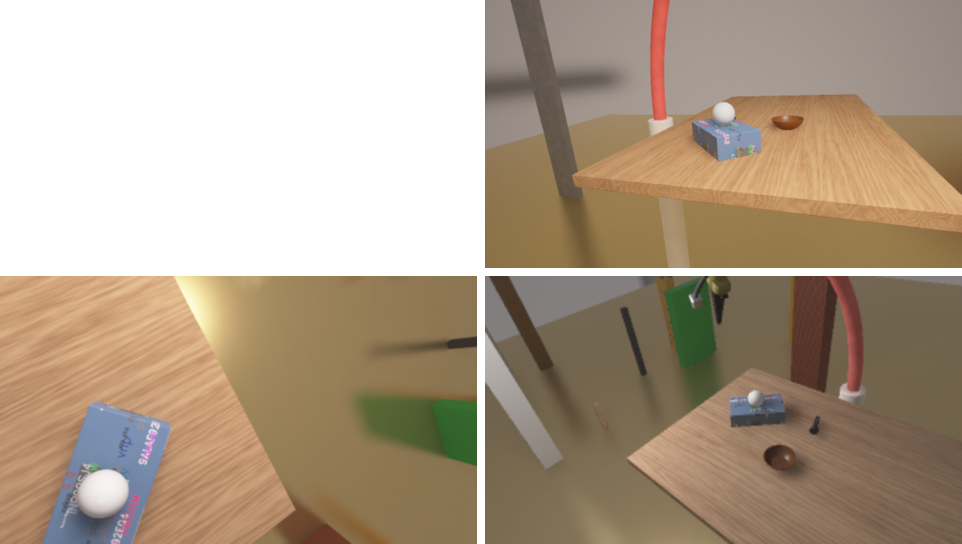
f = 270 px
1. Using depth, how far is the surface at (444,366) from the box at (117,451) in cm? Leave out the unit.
221
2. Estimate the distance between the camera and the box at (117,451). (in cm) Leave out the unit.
35
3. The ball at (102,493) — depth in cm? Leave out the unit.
30
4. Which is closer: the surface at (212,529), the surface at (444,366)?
surface at (212,529)
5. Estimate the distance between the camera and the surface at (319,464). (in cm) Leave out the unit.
159
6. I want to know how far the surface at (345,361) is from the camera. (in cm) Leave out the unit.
156
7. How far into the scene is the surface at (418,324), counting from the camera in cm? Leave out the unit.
171
